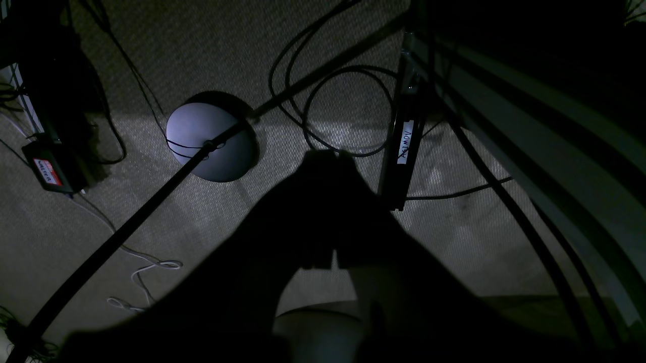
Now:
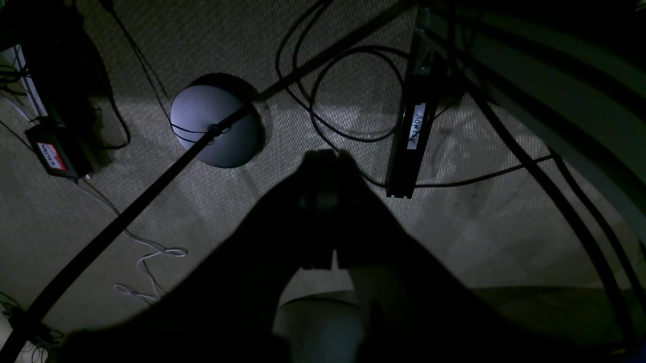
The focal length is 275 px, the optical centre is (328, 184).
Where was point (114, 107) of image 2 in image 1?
[111, 123]
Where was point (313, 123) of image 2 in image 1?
[306, 139]
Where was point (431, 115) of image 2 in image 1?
[419, 132]
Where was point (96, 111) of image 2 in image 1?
[92, 127]
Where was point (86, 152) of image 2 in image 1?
[81, 166]
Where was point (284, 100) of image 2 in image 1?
[277, 116]
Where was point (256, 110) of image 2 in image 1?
[250, 126]
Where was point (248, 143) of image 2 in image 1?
[242, 158]
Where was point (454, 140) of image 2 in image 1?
[443, 155]
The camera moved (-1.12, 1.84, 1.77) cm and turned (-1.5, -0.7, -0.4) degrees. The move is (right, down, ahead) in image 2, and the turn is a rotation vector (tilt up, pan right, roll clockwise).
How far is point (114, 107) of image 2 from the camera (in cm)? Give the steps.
Same point in image 1: (111, 123)
Lens distortion: small
Corrected for the turn = (111, 123) rotated by (1.5, 0.7, 0.4) degrees = (116, 115)
Disparity in y = 115 - 107 = 8 px, too small to triangulate
Estimated depth ≈ 79.5 cm
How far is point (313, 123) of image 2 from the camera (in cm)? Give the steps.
Same point in image 1: (306, 139)
Lens distortion: small
Corrected for the turn = (306, 139) rotated by (1.5, 0.7, 0.4) degrees = (310, 131)
Disparity in y = 131 - 123 = 8 px, too small to triangulate
Estimated depth ≈ 78.7 cm
